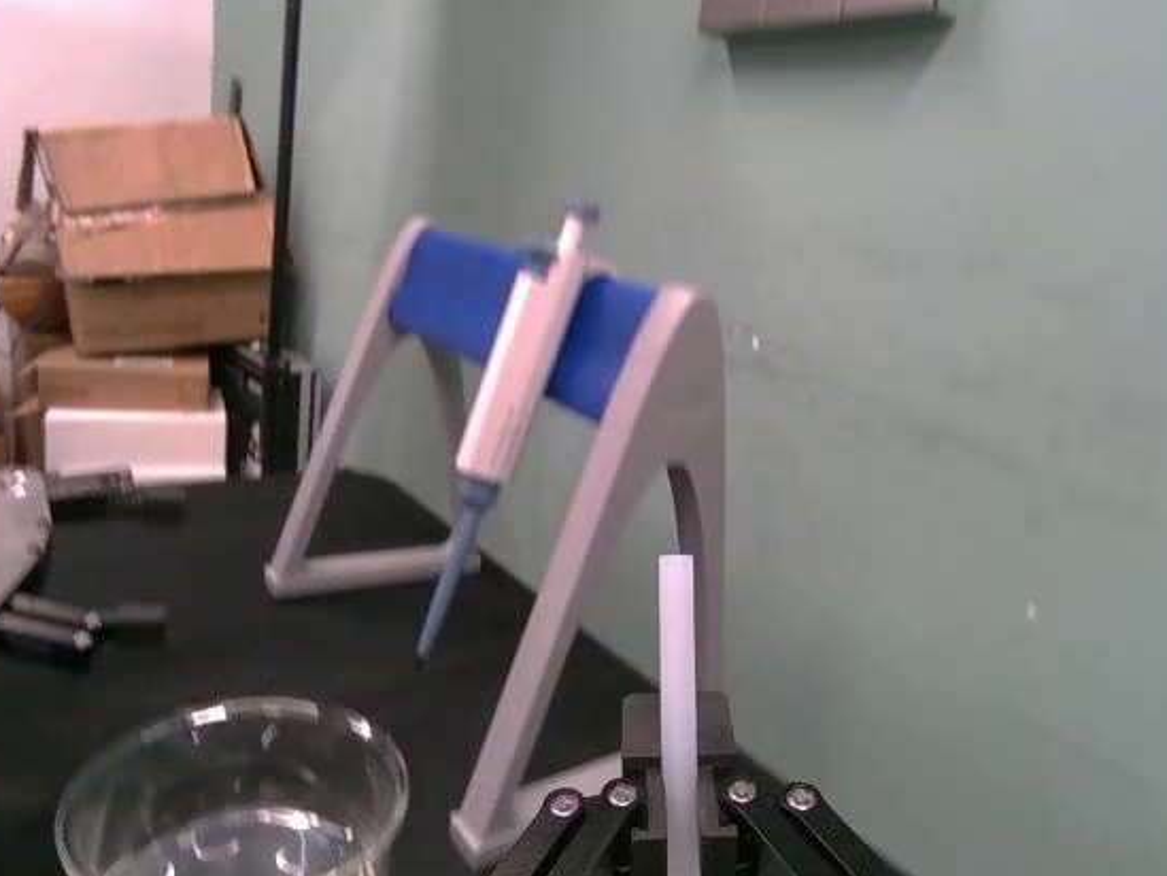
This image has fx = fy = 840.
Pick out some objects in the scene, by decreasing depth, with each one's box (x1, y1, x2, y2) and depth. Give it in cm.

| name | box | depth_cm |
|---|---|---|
| white box | [45, 391, 227, 485] | 166.6 |
| cardboard box | [19, 117, 274, 355] | 165.7 |
| cardboard box | [28, 347, 210, 410] | 163.6 |
| white pipette | [417, 208, 595, 668] | 41.1 |

